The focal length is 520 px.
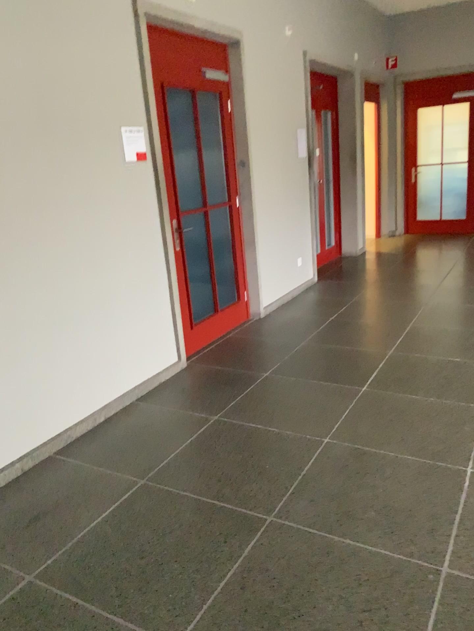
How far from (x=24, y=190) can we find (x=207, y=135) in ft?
6.38

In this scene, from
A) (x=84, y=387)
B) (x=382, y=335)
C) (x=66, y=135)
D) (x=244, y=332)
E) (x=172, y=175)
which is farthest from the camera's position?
(x=244, y=332)

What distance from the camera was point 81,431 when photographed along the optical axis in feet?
9.90

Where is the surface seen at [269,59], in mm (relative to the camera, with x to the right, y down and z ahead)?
(304, -2287, 4805)

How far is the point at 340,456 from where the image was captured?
260 centimetres

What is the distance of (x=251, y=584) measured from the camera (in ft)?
6.06

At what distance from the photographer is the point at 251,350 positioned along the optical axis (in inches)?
161

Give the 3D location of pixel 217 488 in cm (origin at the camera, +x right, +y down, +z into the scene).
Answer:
(-9, 83, 242)

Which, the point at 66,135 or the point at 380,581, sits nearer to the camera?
the point at 380,581

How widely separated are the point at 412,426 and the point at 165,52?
2939 millimetres

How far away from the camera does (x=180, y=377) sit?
370 centimetres

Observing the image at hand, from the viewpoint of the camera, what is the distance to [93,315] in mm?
3123

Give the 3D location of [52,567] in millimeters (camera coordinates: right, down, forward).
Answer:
(-708, 995, 2018)

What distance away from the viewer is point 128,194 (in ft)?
11.0

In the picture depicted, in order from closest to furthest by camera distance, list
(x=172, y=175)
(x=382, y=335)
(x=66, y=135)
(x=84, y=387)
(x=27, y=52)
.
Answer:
(x=27, y=52)
(x=66, y=135)
(x=84, y=387)
(x=172, y=175)
(x=382, y=335)

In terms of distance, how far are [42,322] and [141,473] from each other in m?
0.95

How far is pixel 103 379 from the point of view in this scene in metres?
3.23

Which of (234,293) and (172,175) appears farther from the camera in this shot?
(234,293)

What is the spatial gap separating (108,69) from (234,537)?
2661 millimetres

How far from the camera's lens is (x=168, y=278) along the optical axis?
374 centimetres

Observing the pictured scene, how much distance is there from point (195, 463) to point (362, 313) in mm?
2606

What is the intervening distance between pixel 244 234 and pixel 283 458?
8.36ft
